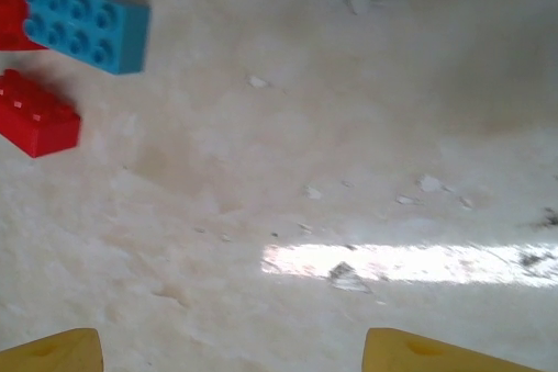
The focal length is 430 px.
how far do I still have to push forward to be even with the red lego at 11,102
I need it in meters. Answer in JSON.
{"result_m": 0.166}
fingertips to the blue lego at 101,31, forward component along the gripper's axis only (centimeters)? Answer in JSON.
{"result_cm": 13.7}
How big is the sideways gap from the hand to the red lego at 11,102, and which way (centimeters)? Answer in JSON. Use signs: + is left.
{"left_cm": 12.0}
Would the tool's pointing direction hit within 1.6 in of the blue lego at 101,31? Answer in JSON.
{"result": false}
